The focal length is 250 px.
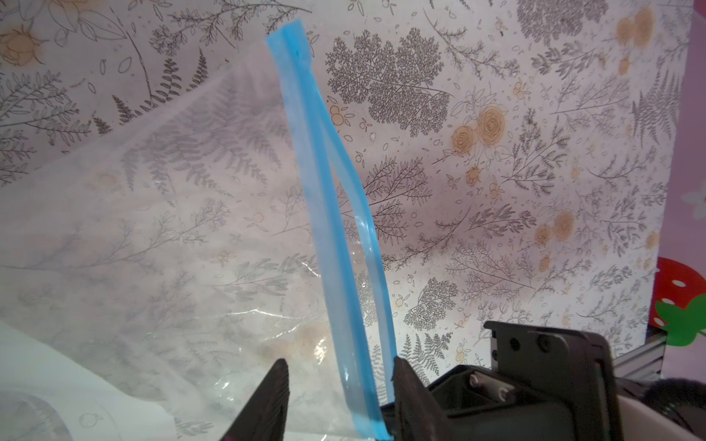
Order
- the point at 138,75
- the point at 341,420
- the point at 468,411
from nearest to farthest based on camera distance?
the point at 468,411 < the point at 138,75 < the point at 341,420

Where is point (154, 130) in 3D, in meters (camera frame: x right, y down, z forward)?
(-0.140, -0.071, 0.184)

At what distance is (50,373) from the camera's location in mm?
186

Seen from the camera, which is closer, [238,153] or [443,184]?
[238,153]

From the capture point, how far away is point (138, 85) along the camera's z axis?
0.177m

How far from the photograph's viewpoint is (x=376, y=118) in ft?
0.770

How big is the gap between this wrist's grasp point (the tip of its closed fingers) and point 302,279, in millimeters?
147

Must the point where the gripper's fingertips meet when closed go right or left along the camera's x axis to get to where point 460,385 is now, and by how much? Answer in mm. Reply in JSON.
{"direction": "right", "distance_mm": 72}

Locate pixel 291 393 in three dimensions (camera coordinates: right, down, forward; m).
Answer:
(-0.052, 0.153, 0.250)

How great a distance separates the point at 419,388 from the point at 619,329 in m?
0.579

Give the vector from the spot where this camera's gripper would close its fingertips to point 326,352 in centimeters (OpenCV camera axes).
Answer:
(-1.6, 6.6, 16.2)

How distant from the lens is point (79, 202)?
0.177 m

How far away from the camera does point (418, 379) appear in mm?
80

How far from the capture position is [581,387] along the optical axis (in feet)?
0.355

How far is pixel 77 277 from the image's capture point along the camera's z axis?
18.3 cm

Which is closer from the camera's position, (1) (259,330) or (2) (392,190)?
(1) (259,330)

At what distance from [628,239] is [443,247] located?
355 mm

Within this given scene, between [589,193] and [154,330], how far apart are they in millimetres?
536

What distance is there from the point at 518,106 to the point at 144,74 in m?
0.362

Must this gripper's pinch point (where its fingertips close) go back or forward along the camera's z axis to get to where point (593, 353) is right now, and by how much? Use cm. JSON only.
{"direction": "forward", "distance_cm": 1.9}

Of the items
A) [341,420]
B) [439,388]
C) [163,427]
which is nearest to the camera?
[439,388]

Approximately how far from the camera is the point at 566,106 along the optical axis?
30.8 centimetres

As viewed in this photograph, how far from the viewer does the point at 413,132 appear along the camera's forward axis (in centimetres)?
24.9

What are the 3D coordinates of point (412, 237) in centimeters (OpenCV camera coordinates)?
(7.5, 0.6, 26.7)

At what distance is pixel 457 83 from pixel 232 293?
293 mm

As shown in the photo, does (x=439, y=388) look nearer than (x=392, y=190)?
Yes

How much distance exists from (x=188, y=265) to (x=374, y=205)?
0.172 metres
